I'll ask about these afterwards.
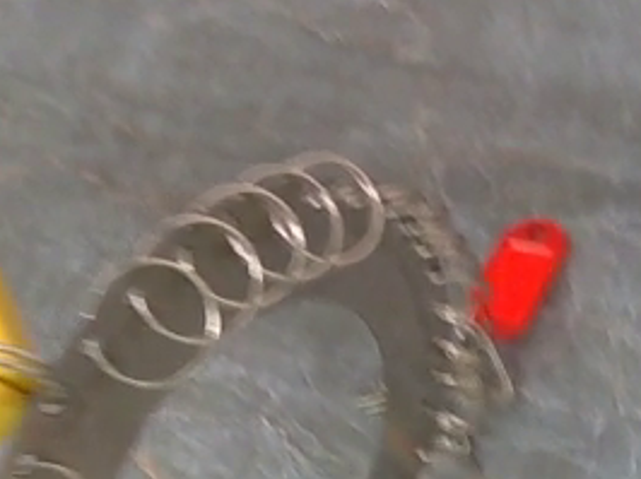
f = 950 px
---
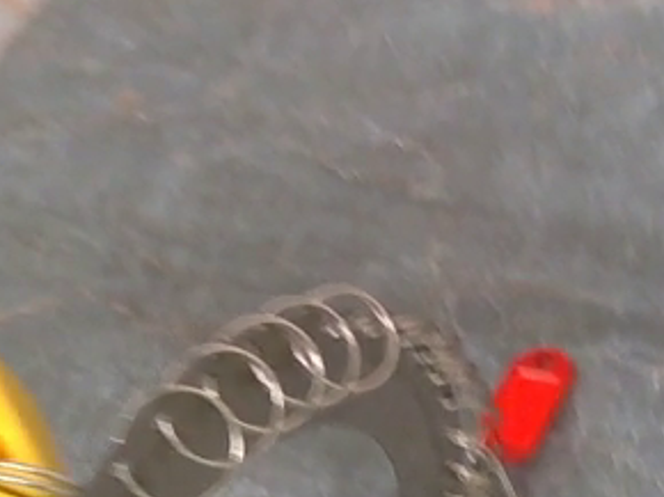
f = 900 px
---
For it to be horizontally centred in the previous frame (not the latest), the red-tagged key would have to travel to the left.
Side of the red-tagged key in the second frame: right.
